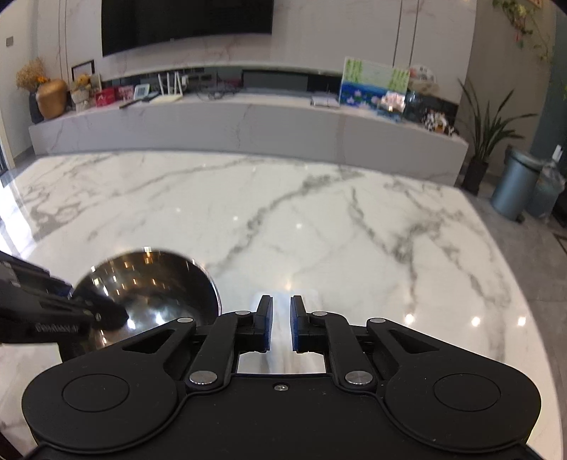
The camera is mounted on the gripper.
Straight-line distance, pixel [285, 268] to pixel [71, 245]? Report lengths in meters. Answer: 0.299
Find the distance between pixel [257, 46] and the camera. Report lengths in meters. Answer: 1.219
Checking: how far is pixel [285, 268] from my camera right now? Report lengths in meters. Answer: 0.290
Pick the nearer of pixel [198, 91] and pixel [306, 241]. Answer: pixel [306, 241]
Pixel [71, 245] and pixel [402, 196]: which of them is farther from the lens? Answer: pixel [402, 196]
